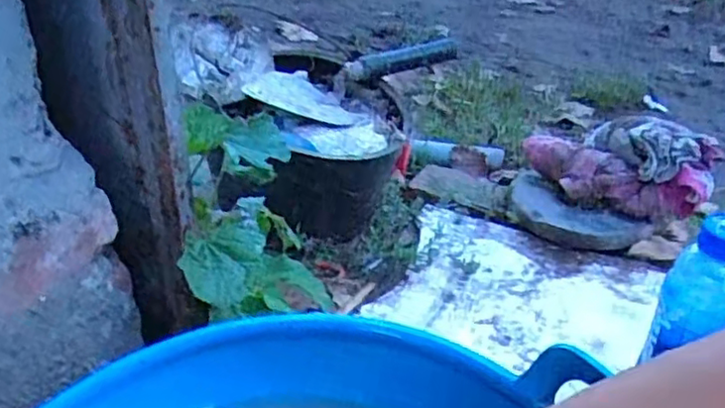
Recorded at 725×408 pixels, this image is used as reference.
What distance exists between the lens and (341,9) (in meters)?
1.94

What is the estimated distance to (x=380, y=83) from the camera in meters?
0.90

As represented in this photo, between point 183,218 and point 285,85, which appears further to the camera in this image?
point 285,85

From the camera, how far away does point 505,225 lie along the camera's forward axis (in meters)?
0.93

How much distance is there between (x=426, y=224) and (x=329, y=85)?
0.804 ft

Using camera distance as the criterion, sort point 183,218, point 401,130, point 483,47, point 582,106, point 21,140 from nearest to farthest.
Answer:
point 21,140, point 183,218, point 401,130, point 582,106, point 483,47

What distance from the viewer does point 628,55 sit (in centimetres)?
166.3

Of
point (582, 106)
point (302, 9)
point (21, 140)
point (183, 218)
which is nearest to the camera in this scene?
point (21, 140)

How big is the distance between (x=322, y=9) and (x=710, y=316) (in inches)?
63.34

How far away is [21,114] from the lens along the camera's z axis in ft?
1.31

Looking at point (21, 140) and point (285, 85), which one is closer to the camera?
point (21, 140)

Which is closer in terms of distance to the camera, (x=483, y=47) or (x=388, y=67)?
(x=388, y=67)

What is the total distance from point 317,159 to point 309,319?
32.9 centimetres

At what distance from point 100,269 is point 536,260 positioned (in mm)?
570

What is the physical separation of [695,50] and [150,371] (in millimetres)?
1779

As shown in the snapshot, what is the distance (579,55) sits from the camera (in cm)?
166.1

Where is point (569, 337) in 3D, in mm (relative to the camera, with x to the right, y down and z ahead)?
(236, 152, 743)

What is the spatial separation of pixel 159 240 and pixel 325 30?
143.1cm

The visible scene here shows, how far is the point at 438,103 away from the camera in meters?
1.30

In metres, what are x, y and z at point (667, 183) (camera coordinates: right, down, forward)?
(0.406, -0.027, 0.854)

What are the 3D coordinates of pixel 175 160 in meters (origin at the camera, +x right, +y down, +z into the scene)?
(-0.132, -0.031, 0.469)

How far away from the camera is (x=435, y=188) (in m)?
1.01

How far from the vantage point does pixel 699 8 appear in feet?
6.73
